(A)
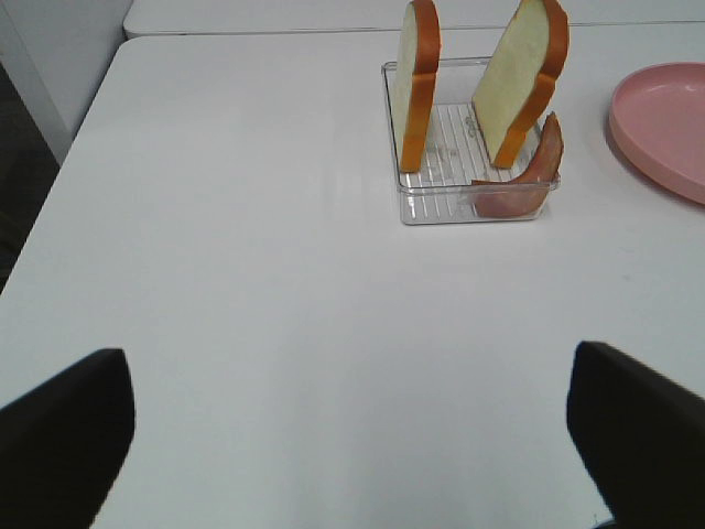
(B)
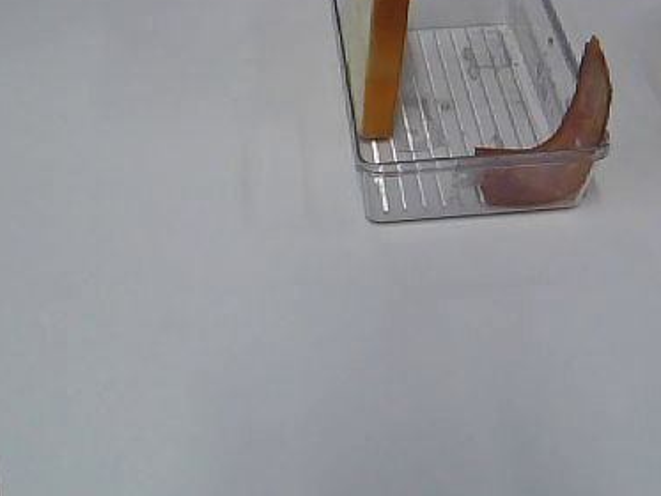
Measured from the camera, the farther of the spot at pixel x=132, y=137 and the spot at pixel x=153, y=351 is the spot at pixel x=132, y=137.
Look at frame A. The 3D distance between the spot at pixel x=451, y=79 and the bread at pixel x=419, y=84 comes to 0.144 metres.
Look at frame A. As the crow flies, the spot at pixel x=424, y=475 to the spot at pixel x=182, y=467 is 0.155 metres.
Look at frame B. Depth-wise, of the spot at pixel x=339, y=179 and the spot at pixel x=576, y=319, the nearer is the spot at pixel x=576, y=319.
